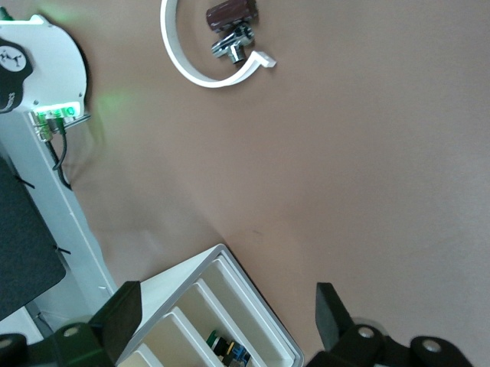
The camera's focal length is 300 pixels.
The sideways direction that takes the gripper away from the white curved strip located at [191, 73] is right.
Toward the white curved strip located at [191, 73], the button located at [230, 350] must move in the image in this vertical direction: up.
